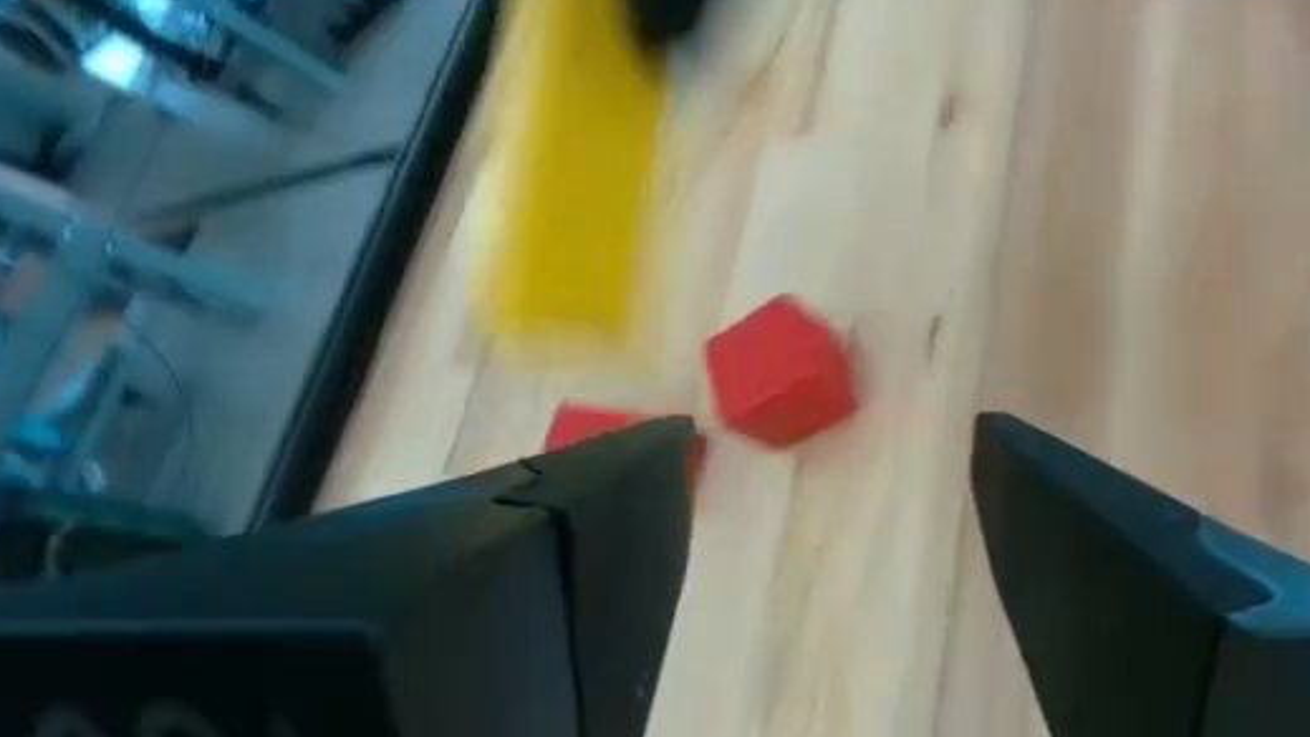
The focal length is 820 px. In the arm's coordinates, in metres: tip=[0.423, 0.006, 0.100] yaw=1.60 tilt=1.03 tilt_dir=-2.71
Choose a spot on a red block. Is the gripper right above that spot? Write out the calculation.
Red block: at (778, 357)
Where the gripper would land: (1062, 604)
Error right in the picture ≈ -0.055 m
Error up in the picture ≈ 0.067 m
Picture right, in the arm's axes = (cos(yaw), sin(yaw)) = (cos(1.60), sin(1.60)) = (-0.029, 1.000)
Picture up, in the arm's axes = (-sin(yaw), cos(yaw)) = (-1.000, -0.029)
Move = error right * picture right + error up * picture up = -0.055 * (-0.029, 1.000) + 0.067 * (-1.000, -0.029) = (-0.065, -0.057) m
Target = tip + move = (0.423, 0.006) + (-0.065, -0.057) = (0.358, -0.051) m
Distance to move = sqrt((-0.065)^2 + (-0.057)^2) = 0.086 m
Lined up (within 0.02 m)? 0.086 >= 0.02, so no
